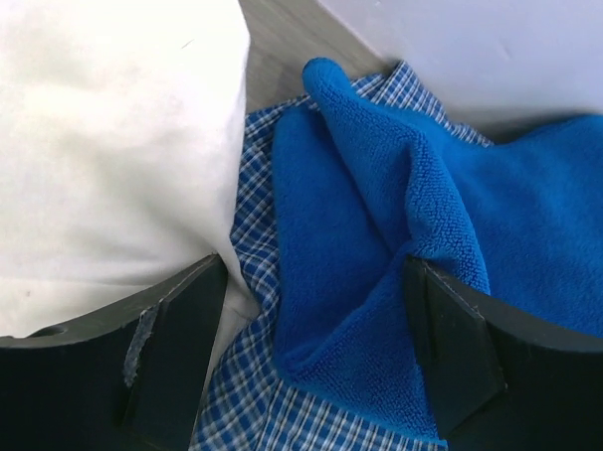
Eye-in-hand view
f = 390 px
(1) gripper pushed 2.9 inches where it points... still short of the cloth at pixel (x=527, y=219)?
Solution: No
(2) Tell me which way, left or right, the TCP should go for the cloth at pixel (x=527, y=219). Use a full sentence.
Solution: In this image, the cloth at pixel (x=527, y=219) sits on the gripper's right.
